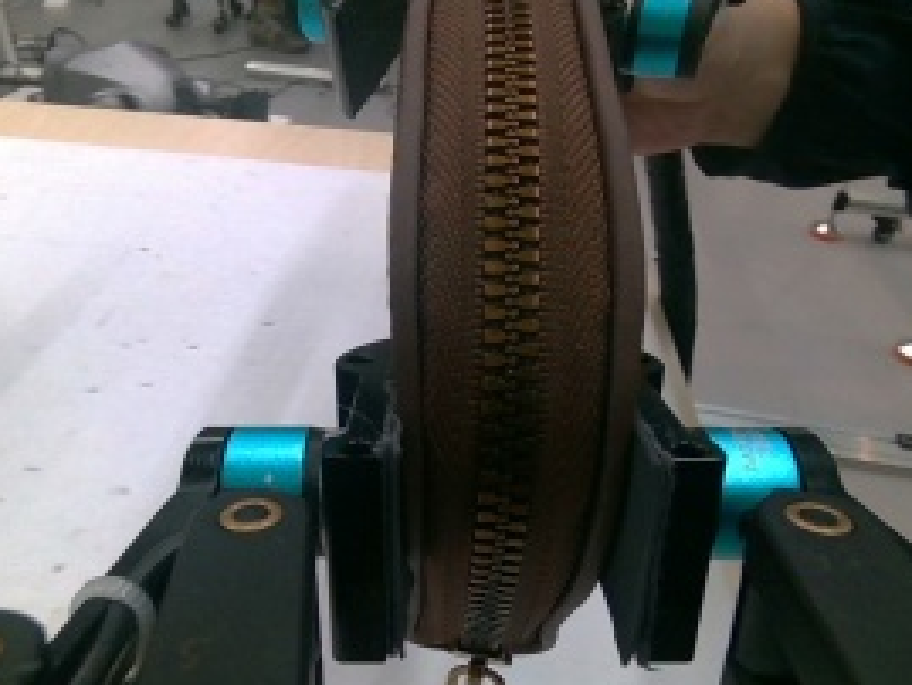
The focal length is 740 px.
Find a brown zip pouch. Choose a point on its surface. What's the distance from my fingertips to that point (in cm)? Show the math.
Where the fingertips would meet: pixel (493, 406), depth ≈ 11.2 cm
Brown zip pouch: pixel (520, 266), depth ≈ 8.1 cm
Forward = object depth − fingertip depth = 8.1 − 11.2 = -3.1 cm
Right of the fingertips ≈ 0.0 cm
Down from the fingertips ≈ -1.6 cm
Straight-line distance = √(forward² + right² + down²) = √((-3.1)² + 0.0² + (-1.6)²) = 3.5 cm
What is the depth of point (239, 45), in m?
2.846
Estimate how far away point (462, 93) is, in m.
0.084
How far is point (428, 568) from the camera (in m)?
0.092
